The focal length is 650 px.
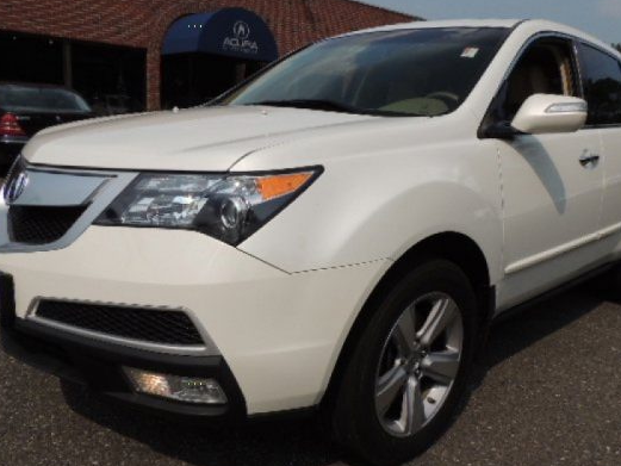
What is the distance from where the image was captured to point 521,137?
271cm

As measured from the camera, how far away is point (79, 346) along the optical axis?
1.91 meters

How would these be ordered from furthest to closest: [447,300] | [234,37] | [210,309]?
[234,37] → [447,300] → [210,309]

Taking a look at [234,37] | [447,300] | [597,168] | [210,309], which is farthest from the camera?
[234,37]

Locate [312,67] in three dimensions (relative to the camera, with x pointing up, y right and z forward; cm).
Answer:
(84, 1, 333)

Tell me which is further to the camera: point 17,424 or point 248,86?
point 248,86

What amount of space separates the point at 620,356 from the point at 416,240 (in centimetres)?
195

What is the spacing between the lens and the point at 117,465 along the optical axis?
227cm

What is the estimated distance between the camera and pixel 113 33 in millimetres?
18839

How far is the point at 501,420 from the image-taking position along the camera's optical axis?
2.67 metres

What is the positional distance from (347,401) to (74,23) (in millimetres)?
18218

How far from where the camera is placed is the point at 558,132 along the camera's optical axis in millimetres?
2911

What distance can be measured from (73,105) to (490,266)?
26.4 feet

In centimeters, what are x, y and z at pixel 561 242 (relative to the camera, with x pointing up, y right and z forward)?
(-4, 119, 305)

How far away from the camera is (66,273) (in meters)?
1.93

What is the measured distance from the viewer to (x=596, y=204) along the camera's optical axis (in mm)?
3318

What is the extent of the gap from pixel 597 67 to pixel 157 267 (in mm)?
2991

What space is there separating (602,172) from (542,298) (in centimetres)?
80

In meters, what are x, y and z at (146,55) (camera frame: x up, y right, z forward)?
(5.31, -4.92, 19.90)

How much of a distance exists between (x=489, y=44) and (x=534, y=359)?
5.22ft

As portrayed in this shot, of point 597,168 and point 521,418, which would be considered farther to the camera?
point 597,168

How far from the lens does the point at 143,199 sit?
1.89m
